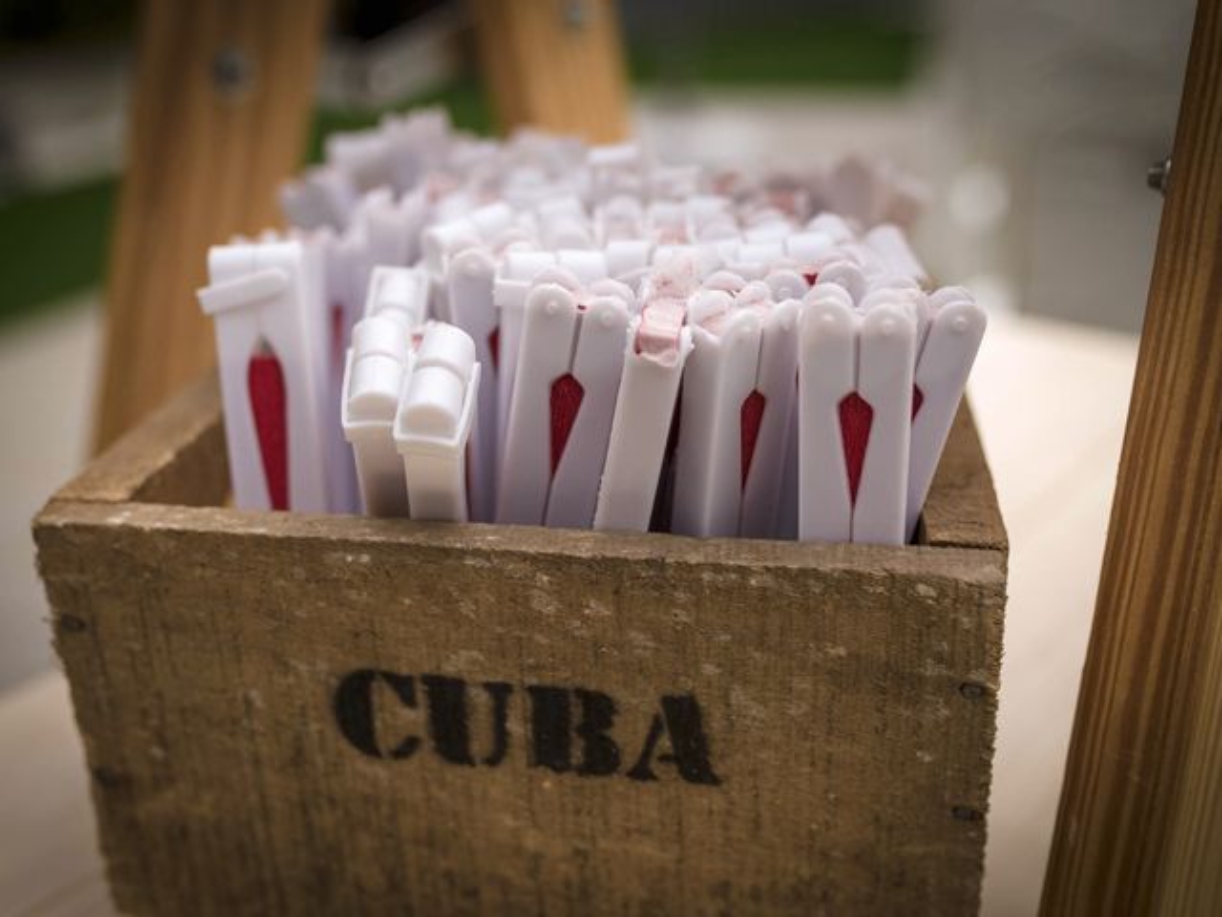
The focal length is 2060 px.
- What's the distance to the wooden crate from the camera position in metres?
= 0.510
